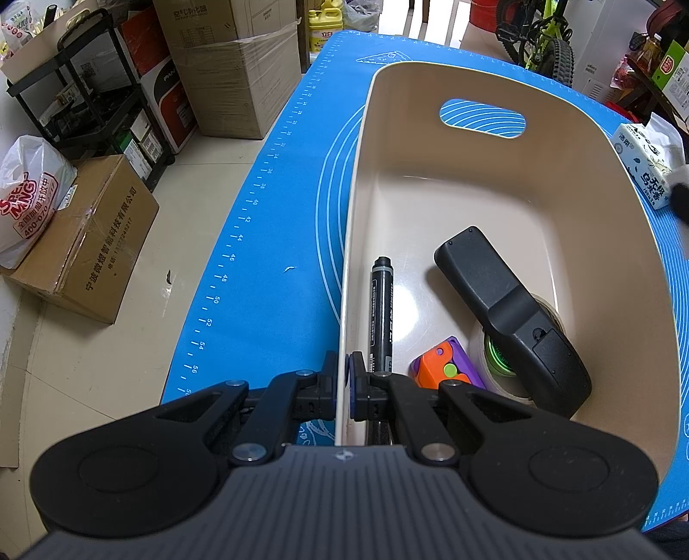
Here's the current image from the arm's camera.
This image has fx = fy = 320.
Depth comparison between the spot at pixel (546, 193) and the spot at pixel (135, 253): which is farther?
the spot at pixel (135, 253)
From the viewpoint of this shot, is the spot at pixel (342, 177) under 0.18 m away?
no
Where in the image can you see any bin? It may not be in the frame, in which case answer "unknown".
(495, 181)
